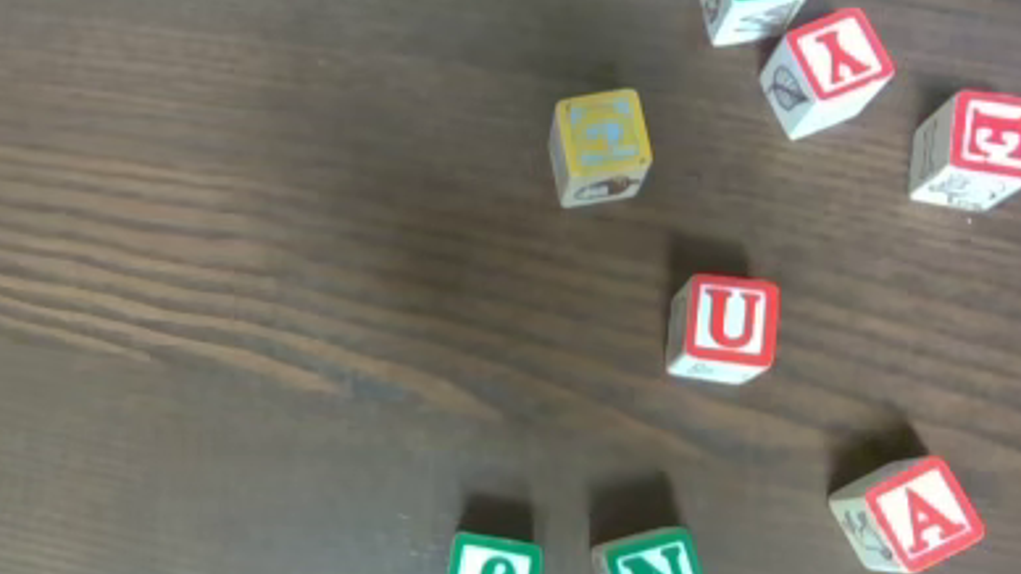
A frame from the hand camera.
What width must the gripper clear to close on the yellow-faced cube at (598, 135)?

3.5 centimetres.

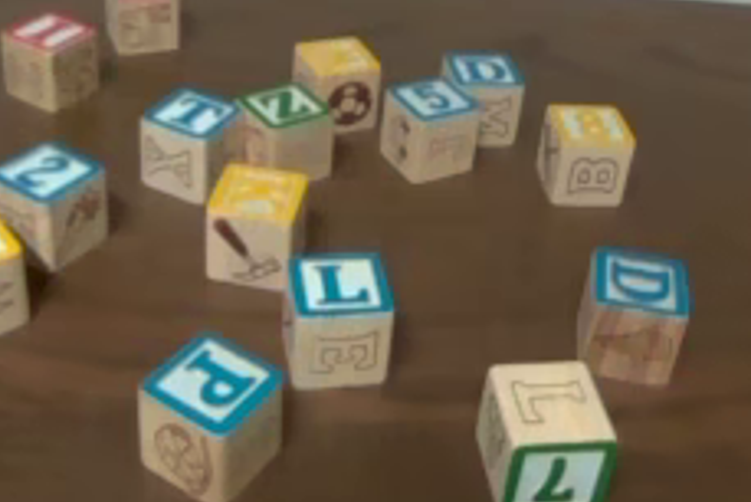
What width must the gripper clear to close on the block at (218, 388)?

4.2 centimetres.

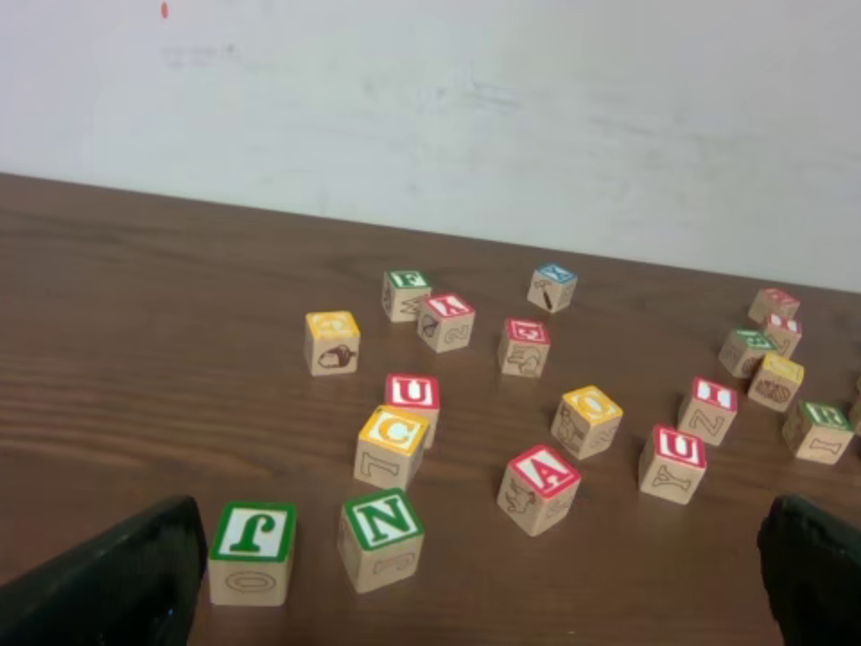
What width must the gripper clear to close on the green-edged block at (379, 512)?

2.7 centimetres.

